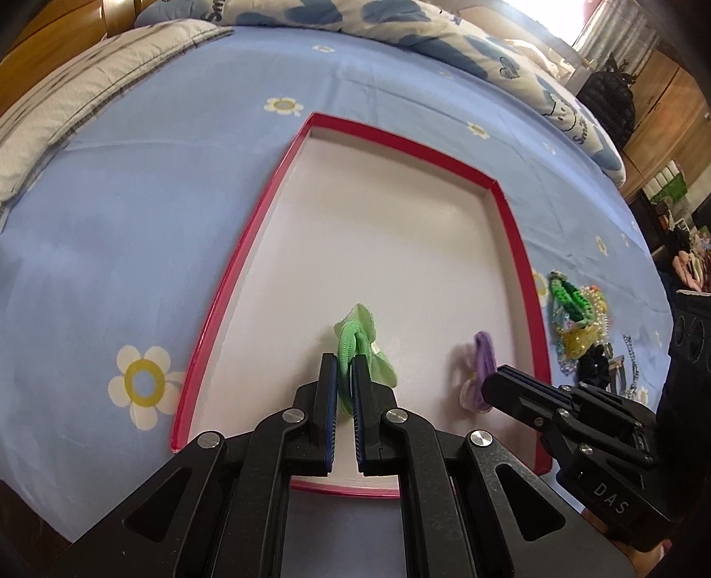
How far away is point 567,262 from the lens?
0.286 meters

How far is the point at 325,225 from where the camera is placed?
19.3cm

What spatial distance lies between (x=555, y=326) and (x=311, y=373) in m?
0.236

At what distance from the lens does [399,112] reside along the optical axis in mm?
322

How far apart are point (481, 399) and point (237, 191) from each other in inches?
8.52

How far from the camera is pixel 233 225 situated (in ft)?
0.556

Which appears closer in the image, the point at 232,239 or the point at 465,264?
the point at 232,239

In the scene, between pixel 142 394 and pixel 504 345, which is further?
pixel 504 345

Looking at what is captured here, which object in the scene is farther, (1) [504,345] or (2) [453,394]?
(1) [504,345]

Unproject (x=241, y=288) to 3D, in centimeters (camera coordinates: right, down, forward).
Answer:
(-6.5, 0.0, 15.0)

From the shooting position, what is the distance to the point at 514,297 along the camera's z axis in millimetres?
208

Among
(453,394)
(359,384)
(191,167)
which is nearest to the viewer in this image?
(359,384)

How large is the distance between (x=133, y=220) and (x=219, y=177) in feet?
0.250

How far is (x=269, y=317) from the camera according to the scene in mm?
148

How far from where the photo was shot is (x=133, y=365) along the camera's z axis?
0.108 m

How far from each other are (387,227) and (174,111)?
27.9cm

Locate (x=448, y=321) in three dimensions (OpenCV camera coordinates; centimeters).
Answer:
(6.4, 2.2, 18.3)

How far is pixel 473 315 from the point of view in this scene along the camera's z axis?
0.633 feet

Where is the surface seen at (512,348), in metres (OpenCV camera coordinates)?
(0.124, 0.046, 0.188)

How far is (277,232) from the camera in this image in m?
0.178

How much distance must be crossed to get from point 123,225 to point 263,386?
0.155 m

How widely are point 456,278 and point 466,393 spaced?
91 millimetres

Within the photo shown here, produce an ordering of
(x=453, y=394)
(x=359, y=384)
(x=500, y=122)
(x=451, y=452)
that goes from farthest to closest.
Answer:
(x=500, y=122)
(x=453, y=394)
(x=359, y=384)
(x=451, y=452)
